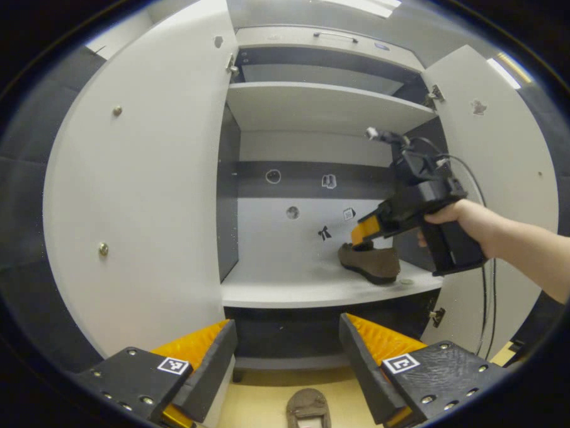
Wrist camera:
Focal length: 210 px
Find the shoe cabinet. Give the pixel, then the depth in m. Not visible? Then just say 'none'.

x=319, y=109, 0.371 m

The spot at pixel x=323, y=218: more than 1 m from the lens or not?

no

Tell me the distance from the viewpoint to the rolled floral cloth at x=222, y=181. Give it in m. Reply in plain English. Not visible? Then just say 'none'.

none

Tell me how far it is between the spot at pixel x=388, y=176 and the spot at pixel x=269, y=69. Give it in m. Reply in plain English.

In the real scene, the spot at pixel x=388, y=176 and the spot at pixel x=269, y=69 are separated by 0.460 m, point to point.

